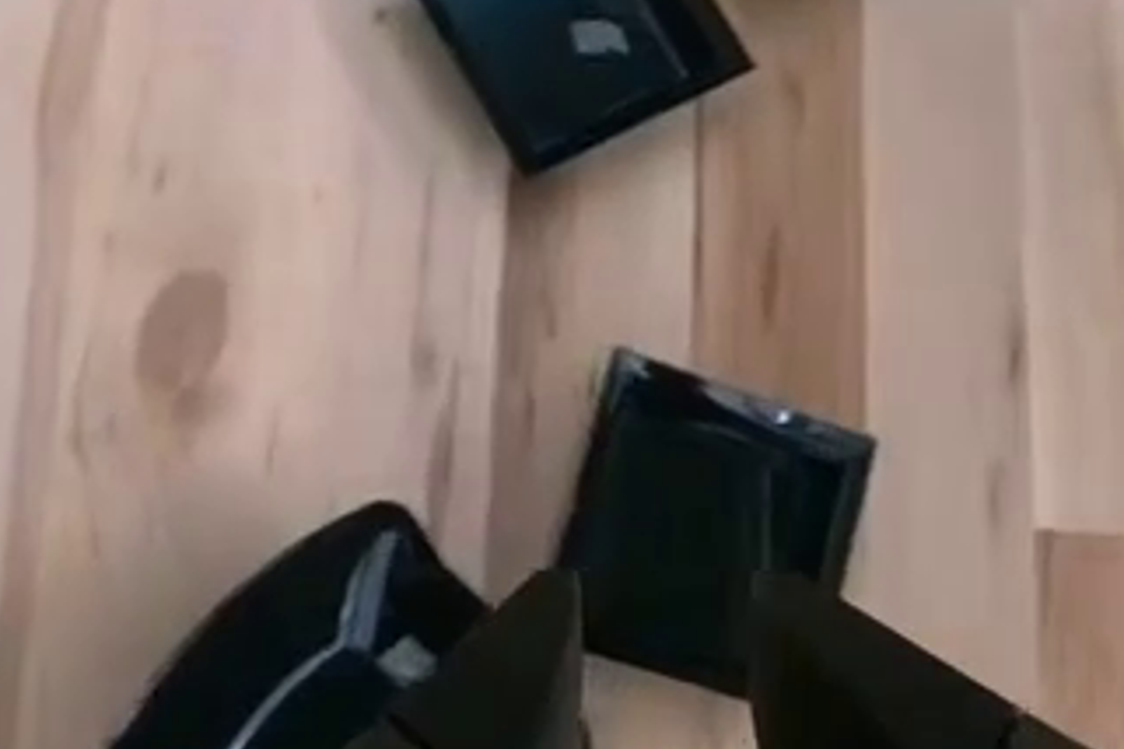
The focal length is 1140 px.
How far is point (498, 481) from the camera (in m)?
0.242
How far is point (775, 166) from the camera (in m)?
0.271
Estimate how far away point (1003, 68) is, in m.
0.291
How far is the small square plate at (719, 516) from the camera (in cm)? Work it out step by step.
Actual span ~ 6.1 cm
Opposite edges: (662, 672), (748, 398)
Span in the image = sqrt((748 - 662)**2 + (672 - 398)**2) = 287 px
Distance from the camera = focal length * actual span / span in the image = 1140 * 6.1 / 287 = 24.2 cm
